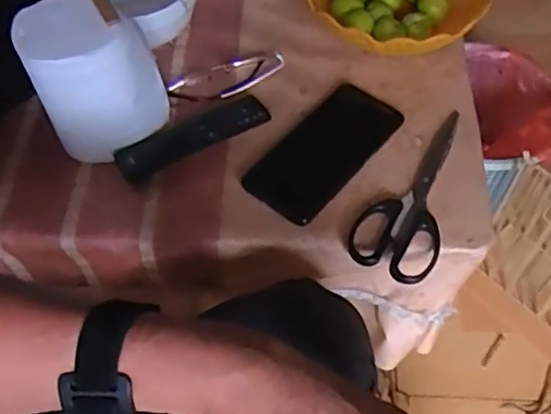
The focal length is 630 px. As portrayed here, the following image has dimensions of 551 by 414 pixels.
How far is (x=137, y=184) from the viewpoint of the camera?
1.895 ft

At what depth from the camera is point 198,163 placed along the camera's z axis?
0.583m

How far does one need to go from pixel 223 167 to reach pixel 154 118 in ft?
0.265

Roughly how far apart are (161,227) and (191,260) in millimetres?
40

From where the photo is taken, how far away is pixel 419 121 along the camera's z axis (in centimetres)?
61.8

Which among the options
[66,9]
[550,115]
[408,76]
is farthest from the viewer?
[550,115]

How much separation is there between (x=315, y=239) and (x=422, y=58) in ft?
0.783

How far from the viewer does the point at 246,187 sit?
573 mm

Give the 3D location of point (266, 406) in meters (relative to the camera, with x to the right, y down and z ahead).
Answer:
(-0.004, 0.091, 0.288)

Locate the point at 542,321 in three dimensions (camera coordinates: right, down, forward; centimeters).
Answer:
(40.5, 17.3, 93.8)

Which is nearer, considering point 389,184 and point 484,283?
point 389,184

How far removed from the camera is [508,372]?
90.9 cm

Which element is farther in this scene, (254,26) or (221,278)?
(254,26)

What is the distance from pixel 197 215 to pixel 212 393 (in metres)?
0.285

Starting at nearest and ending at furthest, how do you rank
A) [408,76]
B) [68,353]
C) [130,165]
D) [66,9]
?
[68,353] → [66,9] → [130,165] → [408,76]

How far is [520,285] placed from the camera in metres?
0.967

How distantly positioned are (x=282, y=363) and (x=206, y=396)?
1.50 inches

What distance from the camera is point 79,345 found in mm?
306

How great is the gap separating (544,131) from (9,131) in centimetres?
67.6

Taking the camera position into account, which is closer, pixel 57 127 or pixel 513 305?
pixel 57 127

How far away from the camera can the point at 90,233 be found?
55.9cm

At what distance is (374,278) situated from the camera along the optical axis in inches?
23.56

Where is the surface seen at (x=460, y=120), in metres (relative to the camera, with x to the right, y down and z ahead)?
(0.182, -0.085, 0.612)
